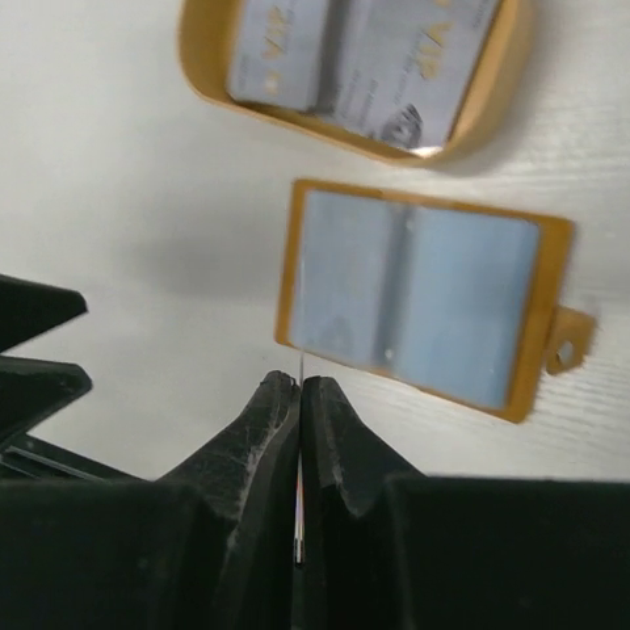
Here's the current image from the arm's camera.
> Does the card holder at (420, 281) stretch wider than 6 cm? Return JSON.
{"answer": true}
> Can u tell how long the card holder at (420, 281) is
[centimeters] Return JSON.
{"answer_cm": 17.3}
> Tell me how far it is between the card holder at (420, 281) and the pale credit card at (398, 105). [centimeters] Return JSON.
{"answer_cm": 9.0}
